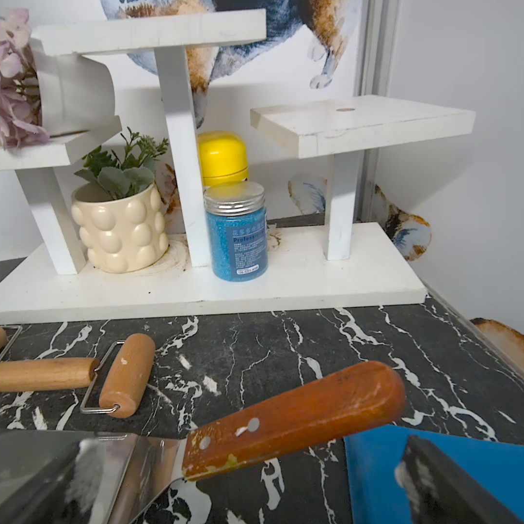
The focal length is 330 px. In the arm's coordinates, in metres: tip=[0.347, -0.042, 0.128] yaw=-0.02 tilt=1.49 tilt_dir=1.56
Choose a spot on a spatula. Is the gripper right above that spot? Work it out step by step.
Spatula: pixel (293, 418)
Where the gripper would land: below the picture
Gap right in the picture ≈ 0.016 m
Gap up in the picture ≈ 0.039 m
Picture right, in the arm's axes = (cos(yaw), sin(yaw)) = (cos(-0.02), sin(-0.02)) = (1.000, -0.020)
Picture up, in the arm's axes = (-sin(yaw), cos(yaw)) = (0.020, 1.000)
Move = gap right * picture right + gap up * picture up = 0.016 * (1.000, -0.020) + 0.039 * (0.020, 1.000) = (0.017, 0.039) m
Target = tip + move = (0.347, -0.042) + (0.017, 0.039) = (0.364, -0.003) m
Length of the move = sqrt(0.017^2 + 0.039^2) = 0.043 m
Lined up (within 0.02 m)? 0.043 >= 0.02, so no
